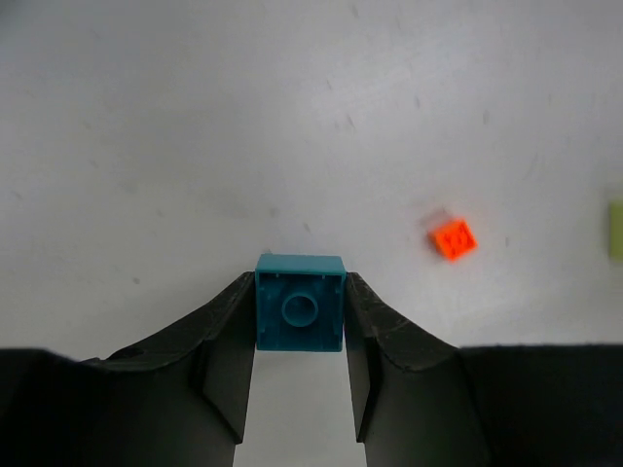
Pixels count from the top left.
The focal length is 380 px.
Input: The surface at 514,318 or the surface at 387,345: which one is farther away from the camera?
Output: The surface at 514,318.
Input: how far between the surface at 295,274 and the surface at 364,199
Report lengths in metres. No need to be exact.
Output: 0.08 metres.
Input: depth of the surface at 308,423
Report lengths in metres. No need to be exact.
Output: 0.21 metres.
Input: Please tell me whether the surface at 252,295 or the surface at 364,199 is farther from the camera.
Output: The surface at 364,199.
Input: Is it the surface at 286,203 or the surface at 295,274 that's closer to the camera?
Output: The surface at 295,274.
